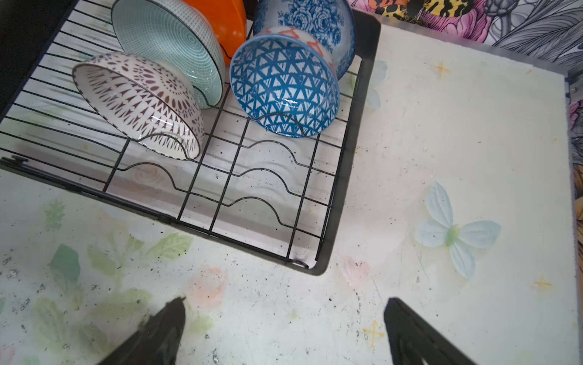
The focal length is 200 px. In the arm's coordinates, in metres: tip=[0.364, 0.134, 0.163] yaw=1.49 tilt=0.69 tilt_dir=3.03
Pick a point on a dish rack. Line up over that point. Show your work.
Dish rack: at (258, 195)
Spot straight below the gripper: (279, 268)
Gap right in the image ≈ -0.027 m
Gap up in the image ≈ 0.082 m
Image right, in the arm's axes = (cos(yaw), sin(yaw)) = (cos(1.49), sin(1.49)) = (0.081, 0.997)
Image up, in the arm's axes = (-sin(yaw), cos(yaw)) = (-0.997, 0.081)
Move = gap right × image right + gap up × image up = -0.027 × (0.081, 0.997) + 0.082 × (-0.997, 0.081) = (-0.084, -0.020) m
Target = tip + move = (0.364, 0.134) + (-0.084, -0.020) = (0.280, 0.114) m
Distance to move = √((-0.084)² + (-0.020)²) = 0.086 m
Lined up before moving (within 0.02 m)? 0.086 ≥ 0.02, so no
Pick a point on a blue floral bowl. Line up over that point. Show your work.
Blue floral bowl: at (284, 84)
Spot straight below the gripper: (279, 268)
Gap right in the image ≈ 0.004 m
Gap up in the image ≈ 0.209 m
Image right, in the arm's axes = (cos(yaw), sin(yaw)) = (cos(1.49), sin(1.49)) = (0.081, 0.997)
Image up, in the arm's axes = (-sin(yaw), cos(yaw)) = (-0.997, 0.081)
Move = gap right × image right + gap up × image up = 0.004 × (0.081, 0.997) + 0.209 × (-0.997, 0.081) = (-0.208, 0.021) m
Target = tip + move = (0.364, 0.134) + (-0.208, 0.021) = (0.156, 0.155) m
Distance to move = √((-0.208)² + 0.021²) = 0.209 m
Lined up before moving (within 0.02 m)? 0.209 ≥ 0.02, so no
